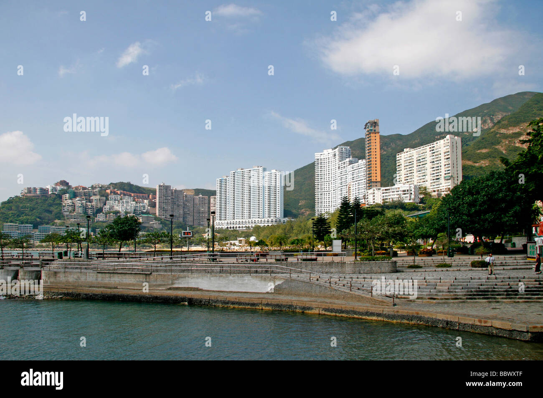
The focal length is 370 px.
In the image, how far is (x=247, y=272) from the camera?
24.1m

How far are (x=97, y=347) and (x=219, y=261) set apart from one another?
58.3 ft

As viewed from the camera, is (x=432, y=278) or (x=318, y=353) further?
(x=432, y=278)

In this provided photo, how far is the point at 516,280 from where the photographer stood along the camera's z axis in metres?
19.1

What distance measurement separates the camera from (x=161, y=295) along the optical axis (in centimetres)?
2423

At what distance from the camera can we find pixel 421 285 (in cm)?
1941

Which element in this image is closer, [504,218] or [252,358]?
[252,358]

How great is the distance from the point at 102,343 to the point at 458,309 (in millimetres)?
15405

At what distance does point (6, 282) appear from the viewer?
3078 centimetres

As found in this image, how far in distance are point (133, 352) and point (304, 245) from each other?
40.1 m

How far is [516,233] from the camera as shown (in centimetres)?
4650

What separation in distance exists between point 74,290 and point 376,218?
1380 inches

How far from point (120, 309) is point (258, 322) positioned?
10066 mm

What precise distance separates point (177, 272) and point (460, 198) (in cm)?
2793

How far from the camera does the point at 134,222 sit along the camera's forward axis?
50.9 m

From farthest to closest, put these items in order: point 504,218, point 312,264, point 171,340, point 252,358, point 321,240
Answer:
point 321,240 → point 504,218 → point 312,264 → point 171,340 → point 252,358

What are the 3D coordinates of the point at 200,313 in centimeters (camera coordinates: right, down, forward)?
(-403, 646, 2097)

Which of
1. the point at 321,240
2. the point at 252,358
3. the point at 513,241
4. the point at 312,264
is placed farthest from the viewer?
the point at 321,240

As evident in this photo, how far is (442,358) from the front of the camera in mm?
12023

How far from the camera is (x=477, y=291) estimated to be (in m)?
18.2

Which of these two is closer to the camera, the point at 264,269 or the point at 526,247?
the point at 264,269

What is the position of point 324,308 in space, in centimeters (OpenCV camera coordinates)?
(269, 555, 1869)
